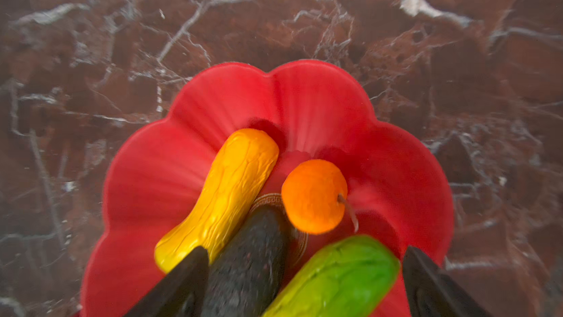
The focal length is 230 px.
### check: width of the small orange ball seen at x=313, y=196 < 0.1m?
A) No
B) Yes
B

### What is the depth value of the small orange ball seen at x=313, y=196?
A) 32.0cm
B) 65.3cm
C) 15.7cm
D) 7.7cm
C

